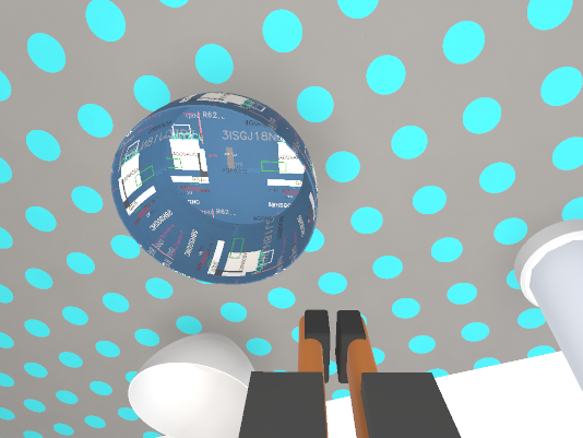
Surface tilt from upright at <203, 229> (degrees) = 21
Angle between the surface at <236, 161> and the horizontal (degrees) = 0
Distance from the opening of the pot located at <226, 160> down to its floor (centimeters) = 6.3
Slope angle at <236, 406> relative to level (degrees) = 63
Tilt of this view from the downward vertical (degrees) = 33
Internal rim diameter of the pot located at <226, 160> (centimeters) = 13.8
